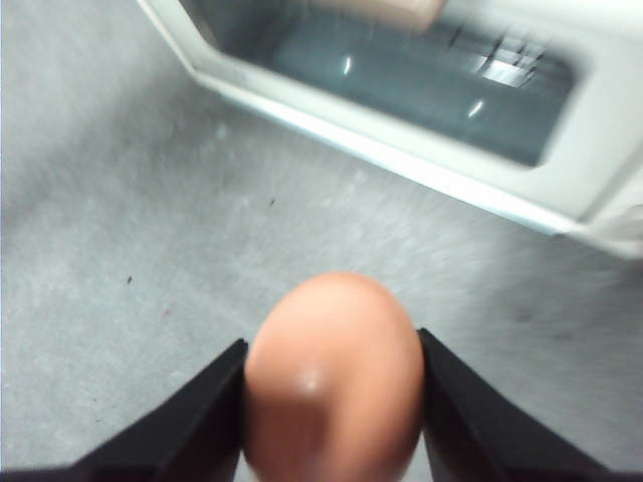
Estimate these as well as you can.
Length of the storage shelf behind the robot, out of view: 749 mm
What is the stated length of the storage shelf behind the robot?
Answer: 749 mm
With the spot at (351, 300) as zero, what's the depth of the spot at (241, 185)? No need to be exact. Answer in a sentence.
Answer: The difference in camera distance, the spot at (241, 185) minus the spot at (351, 300), is 0.25 meters.
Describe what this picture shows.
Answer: A smooth, rounded orange-brown object like an egg is between dark gripper fingers above a speckled grey surface, with a blurry white-framed container at the top.
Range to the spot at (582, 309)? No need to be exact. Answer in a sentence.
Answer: The distance from the camera to the spot at (582, 309) comes out to 0.27 meters.
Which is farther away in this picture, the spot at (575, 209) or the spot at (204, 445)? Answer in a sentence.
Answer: From the camera's viewpoint, the farther of the spot at (575, 209) and the spot at (204, 445) is the spot at (575, 209).
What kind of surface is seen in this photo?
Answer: It is a plain grey surface with a few small dark specks on it.
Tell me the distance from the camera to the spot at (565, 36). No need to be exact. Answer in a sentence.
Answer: The distance from the camera to the spot at (565, 36) is 0.15 meters.
